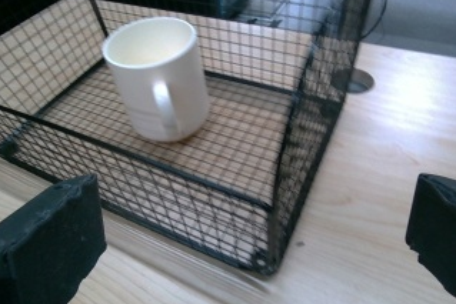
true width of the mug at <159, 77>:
0.077 m
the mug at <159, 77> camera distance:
0.249 m
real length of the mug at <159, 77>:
0.119 m
